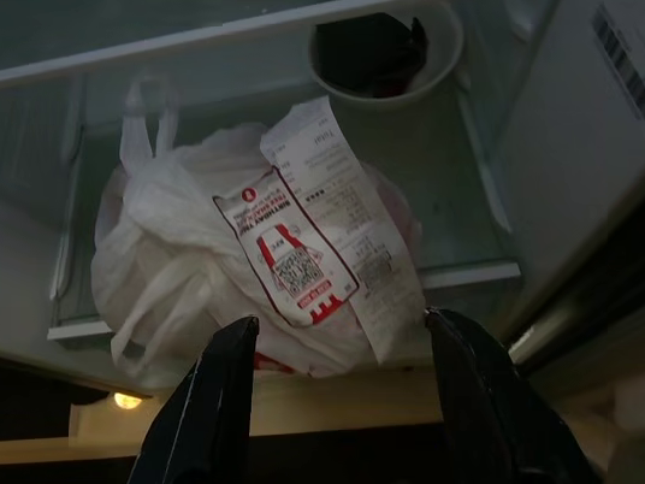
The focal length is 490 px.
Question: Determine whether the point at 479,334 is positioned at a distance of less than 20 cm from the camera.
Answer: yep

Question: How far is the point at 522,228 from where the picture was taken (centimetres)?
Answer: 41.5 cm

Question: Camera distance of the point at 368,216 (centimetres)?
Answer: 32.4 cm

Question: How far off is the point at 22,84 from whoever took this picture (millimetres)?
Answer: 304 mm

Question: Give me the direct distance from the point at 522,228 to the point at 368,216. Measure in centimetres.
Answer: 16.5 cm

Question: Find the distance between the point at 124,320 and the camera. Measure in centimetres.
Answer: 32.4 cm

